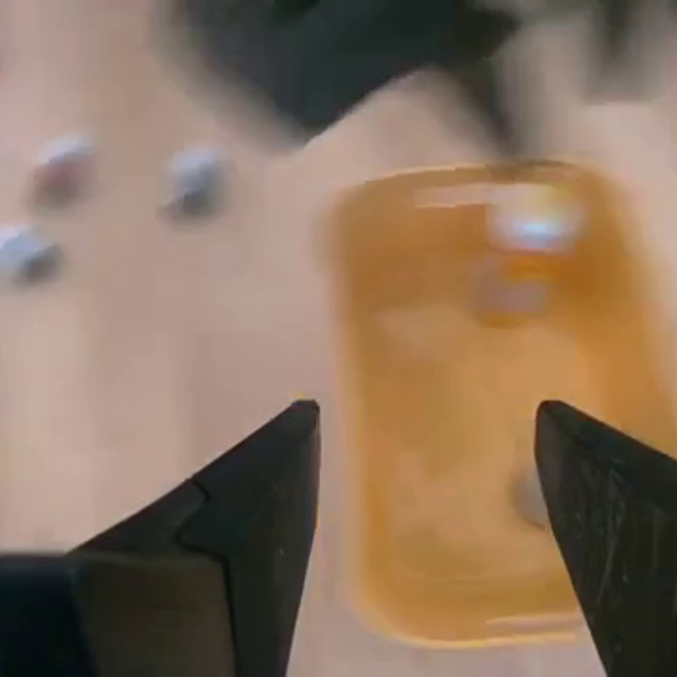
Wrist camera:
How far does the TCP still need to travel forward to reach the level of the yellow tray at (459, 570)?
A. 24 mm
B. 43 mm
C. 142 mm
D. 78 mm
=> C
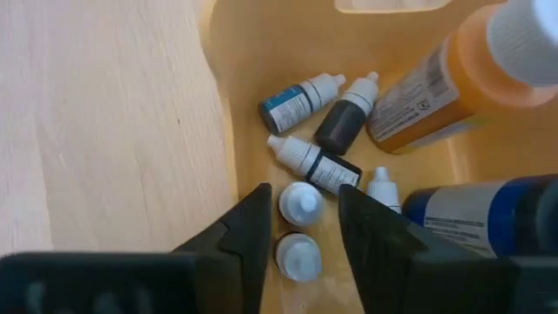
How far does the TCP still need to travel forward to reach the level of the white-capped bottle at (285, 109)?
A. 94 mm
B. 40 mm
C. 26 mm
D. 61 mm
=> B
